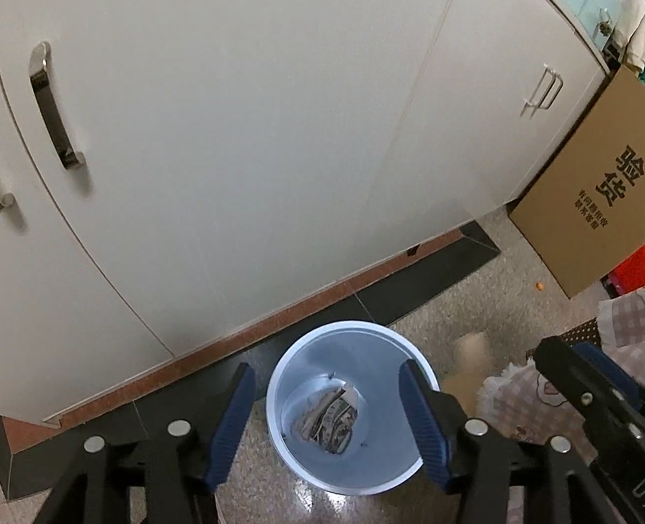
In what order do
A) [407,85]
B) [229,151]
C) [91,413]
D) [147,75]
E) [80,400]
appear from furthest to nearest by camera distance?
1. [91,413]
2. [80,400]
3. [407,85]
4. [229,151]
5. [147,75]

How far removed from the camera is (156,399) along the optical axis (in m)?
0.534

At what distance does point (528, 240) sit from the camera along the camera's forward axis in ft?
3.384

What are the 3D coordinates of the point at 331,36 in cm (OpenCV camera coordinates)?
(0.6, -18.7, 20.1)

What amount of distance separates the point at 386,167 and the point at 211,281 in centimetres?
29.2

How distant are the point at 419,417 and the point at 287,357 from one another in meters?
0.321

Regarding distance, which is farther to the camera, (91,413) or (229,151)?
(91,413)

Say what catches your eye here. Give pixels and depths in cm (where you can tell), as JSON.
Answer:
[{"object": "pale blue round bin", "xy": [374, 482], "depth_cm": 32.2}, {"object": "brown cardboard box", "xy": [615, 183]}]

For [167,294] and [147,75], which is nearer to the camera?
[147,75]

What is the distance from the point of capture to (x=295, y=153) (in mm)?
302

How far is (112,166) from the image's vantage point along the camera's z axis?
0.618 ft

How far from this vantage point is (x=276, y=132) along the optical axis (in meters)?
0.265

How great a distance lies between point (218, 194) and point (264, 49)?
0.494 ft

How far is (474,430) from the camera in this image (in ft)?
0.216

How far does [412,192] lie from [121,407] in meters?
0.740

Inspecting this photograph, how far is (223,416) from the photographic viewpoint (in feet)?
0.268

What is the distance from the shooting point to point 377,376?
514mm

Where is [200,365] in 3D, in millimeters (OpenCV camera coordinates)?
(-265, 218, 594)
